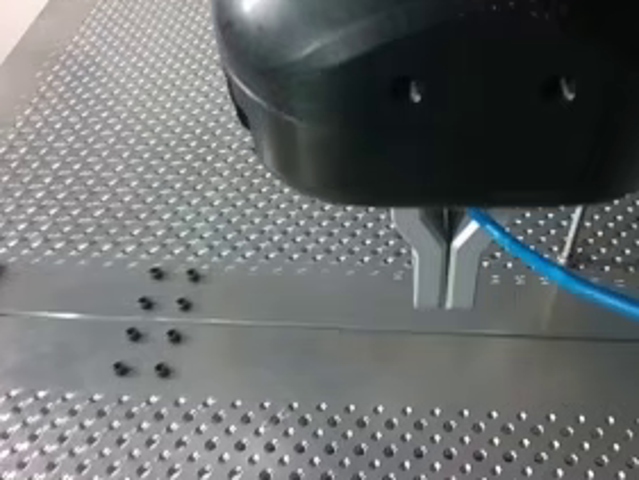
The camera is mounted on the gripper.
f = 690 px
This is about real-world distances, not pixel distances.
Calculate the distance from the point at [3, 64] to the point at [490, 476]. 26.9 inches
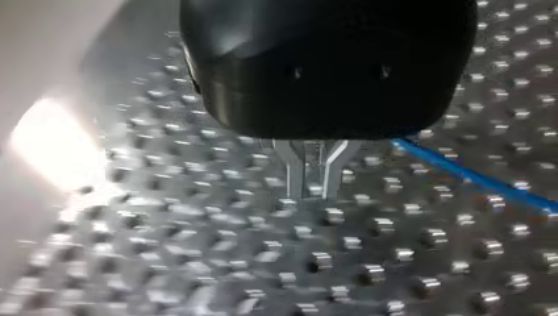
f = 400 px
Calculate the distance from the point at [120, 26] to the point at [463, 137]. 8.4 inches
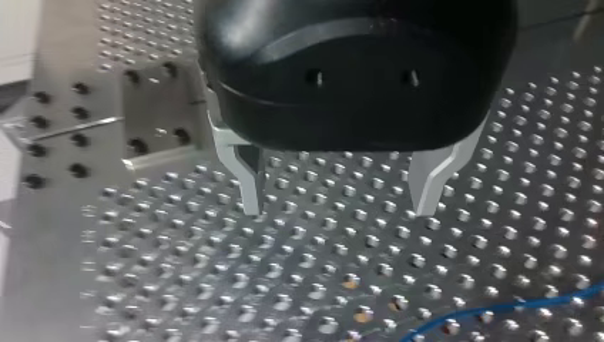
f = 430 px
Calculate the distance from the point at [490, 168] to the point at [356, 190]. 3.6 inches
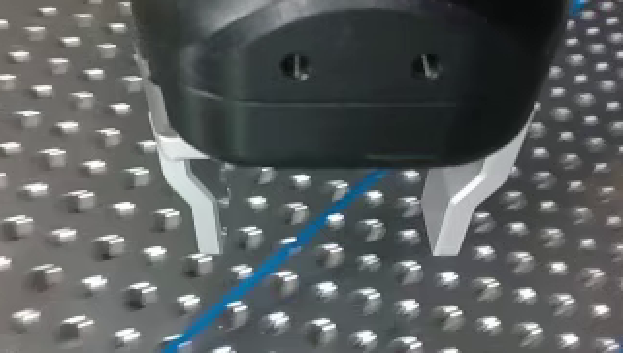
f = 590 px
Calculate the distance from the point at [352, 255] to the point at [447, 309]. 1.4 inches
